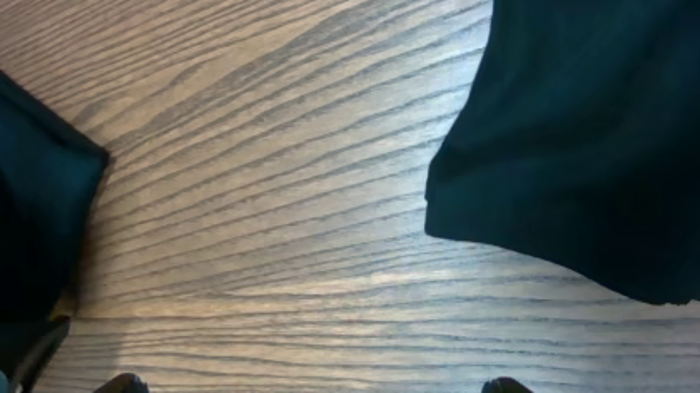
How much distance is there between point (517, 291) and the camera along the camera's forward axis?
0.231 meters

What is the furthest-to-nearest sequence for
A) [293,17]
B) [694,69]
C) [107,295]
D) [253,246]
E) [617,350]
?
[107,295]
[253,246]
[293,17]
[617,350]
[694,69]

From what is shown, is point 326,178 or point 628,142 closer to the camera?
point 628,142

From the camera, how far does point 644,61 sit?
0.197 m

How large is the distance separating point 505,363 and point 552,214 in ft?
0.225

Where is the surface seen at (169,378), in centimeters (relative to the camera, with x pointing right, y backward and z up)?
(-10.6, -30.9, -10.7)

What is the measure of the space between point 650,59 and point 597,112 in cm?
2.4

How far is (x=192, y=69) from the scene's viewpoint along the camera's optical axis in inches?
10.90

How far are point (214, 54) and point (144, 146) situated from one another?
0.068 metres

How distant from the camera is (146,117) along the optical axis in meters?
0.292

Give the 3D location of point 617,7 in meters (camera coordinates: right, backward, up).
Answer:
(0.094, -0.198, 0.066)

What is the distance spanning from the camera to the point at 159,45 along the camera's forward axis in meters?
0.283

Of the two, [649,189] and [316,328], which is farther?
[316,328]

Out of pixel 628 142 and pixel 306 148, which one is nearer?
pixel 628 142

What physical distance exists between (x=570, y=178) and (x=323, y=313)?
128mm

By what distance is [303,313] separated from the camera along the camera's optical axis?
0.886 feet

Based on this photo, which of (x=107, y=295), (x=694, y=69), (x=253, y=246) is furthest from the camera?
(x=107, y=295)

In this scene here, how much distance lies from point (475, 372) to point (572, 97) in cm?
12.2

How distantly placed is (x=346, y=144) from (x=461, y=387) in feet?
0.397

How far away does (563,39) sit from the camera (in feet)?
0.678

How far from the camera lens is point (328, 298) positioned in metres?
0.264

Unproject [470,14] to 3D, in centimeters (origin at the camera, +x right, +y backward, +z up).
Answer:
(4.8, -22.4, 7.4)

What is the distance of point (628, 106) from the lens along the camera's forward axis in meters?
0.201
